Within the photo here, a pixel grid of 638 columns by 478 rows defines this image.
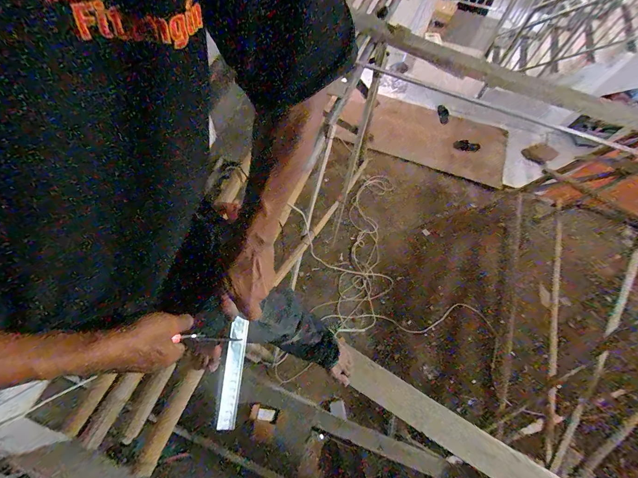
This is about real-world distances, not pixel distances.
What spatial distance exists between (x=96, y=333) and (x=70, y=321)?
0.027 m

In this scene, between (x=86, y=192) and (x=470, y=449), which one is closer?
(x=86, y=192)

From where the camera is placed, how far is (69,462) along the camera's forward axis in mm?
277

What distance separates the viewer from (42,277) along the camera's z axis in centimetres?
27.5

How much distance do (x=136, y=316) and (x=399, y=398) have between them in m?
0.941

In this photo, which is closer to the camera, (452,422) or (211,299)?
(211,299)

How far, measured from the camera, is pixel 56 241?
11.14 inches

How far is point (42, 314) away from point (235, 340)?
21.1 cm

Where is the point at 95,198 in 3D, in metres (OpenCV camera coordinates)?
(-0.232, -0.042, 0.300)

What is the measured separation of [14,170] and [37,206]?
0.113 ft

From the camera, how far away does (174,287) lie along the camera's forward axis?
35.5 cm

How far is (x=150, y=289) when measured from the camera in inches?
13.41

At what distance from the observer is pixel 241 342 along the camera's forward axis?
1.353 ft

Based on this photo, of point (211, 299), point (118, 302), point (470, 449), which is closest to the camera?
point (118, 302)

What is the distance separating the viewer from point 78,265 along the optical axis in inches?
11.67

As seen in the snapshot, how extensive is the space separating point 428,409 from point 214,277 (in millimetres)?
984

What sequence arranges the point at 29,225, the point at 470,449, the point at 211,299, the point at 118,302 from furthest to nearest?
1. the point at 470,449
2. the point at 211,299
3. the point at 118,302
4. the point at 29,225

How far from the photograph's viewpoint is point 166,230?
1.123ft

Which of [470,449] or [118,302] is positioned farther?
[470,449]

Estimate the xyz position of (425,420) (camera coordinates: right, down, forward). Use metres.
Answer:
(0.348, 0.597, 1.002)

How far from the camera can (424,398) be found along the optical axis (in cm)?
104.7

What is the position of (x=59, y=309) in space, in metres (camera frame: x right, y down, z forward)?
(-0.255, 0.069, 0.283)

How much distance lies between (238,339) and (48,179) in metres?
0.280
